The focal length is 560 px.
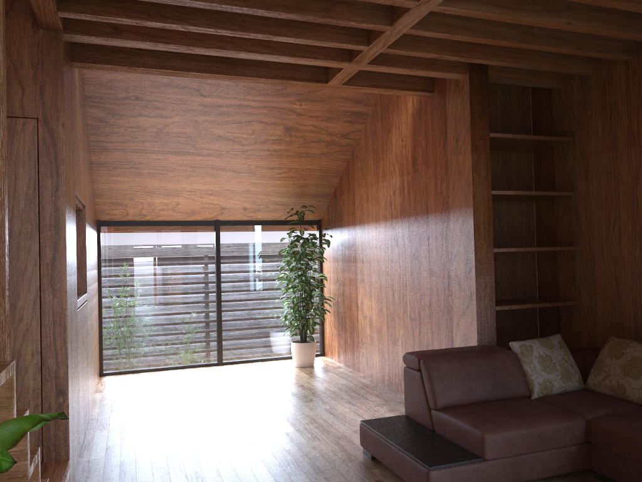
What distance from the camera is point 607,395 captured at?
10.3ft

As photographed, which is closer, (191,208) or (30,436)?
(30,436)

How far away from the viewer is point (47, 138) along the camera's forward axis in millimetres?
2735

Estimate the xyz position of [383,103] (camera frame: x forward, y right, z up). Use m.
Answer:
(4.80, 0.46, 1.21)

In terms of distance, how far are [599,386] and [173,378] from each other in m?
3.78

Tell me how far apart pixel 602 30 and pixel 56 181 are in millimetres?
2916

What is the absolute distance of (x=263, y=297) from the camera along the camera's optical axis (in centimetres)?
616

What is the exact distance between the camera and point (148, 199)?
215 inches

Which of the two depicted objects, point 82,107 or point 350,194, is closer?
point 82,107

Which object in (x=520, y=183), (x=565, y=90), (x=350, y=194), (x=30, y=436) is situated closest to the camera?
(x=30, y=436)

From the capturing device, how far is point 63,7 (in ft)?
8.40

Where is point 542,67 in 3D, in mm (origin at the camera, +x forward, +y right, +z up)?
(3510, 1342, 1115)

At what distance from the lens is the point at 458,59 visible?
333 cm

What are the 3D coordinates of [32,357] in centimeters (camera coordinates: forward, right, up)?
(268, -144, -55)

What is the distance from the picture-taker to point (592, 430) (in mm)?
2740

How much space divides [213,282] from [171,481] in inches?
128

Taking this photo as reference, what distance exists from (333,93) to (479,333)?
240cm

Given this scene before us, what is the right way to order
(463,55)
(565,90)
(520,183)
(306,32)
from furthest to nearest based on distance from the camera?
(520,183)
(565,90)
(463,55)
(306,32)

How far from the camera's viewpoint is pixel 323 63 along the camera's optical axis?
333 cm

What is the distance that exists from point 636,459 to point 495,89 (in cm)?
271

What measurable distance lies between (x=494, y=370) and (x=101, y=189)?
3.90m

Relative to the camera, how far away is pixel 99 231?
5.58m

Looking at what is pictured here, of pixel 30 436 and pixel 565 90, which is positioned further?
pixel 565 90
